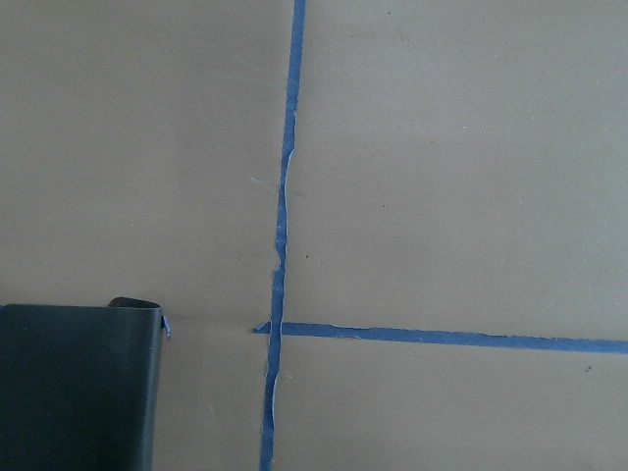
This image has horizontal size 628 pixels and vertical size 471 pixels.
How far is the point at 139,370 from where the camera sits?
346 mm

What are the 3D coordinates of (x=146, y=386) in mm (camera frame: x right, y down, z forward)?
(-128, 116, 344)

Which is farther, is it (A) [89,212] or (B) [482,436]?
(A) [89,212]

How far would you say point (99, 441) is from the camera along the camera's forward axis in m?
0.344

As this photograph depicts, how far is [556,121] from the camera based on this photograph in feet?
1.211

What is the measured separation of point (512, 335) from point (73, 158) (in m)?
0.385

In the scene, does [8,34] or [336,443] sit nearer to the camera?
[336,443]

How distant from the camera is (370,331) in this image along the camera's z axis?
35.8 cm

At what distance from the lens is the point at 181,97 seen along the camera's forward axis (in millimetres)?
381

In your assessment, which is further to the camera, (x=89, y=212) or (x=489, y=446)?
(x=89, y=212)

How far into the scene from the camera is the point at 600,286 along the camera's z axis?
356mm

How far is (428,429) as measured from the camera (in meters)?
0.349

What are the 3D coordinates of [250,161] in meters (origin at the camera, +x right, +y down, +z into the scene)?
(-0.053, -0.060, 0.373)

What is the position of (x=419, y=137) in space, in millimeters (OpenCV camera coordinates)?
(85, -79, 371)

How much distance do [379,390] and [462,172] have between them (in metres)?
0.186

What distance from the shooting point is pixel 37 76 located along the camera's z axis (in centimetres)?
38.7

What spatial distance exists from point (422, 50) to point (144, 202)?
262 mm

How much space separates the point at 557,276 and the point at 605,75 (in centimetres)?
17.2

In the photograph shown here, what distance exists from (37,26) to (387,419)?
1.444 feet

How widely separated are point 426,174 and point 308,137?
10.1 cm

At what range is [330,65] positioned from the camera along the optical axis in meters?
0.379
